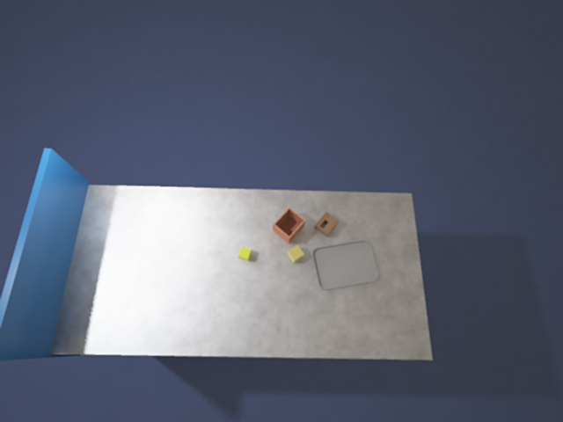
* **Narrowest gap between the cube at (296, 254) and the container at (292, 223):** 2.7 cm
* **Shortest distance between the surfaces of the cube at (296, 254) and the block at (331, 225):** 9.4 cm
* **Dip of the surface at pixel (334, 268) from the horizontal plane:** 0°
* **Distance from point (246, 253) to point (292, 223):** 19.6 cm
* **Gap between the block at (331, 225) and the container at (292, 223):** 3.6 cm
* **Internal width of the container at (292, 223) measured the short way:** 6.3 cm
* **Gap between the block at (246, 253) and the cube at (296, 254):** 12.2 cm
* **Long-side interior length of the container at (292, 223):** 7.4 cm
